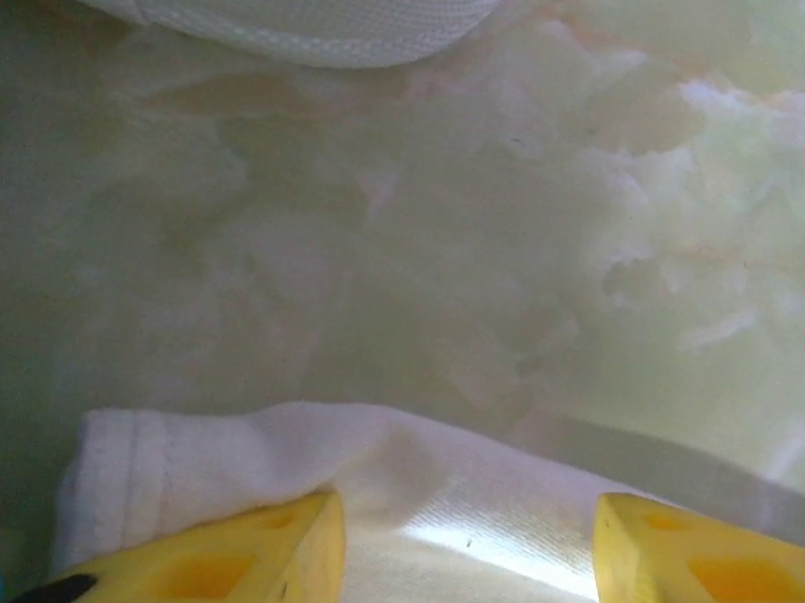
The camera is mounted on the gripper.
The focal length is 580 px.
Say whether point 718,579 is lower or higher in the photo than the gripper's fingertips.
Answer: Lower
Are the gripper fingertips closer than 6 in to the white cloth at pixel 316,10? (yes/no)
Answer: Yes
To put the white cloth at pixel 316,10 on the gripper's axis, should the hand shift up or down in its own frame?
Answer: Up
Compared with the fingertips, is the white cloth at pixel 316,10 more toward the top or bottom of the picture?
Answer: Top
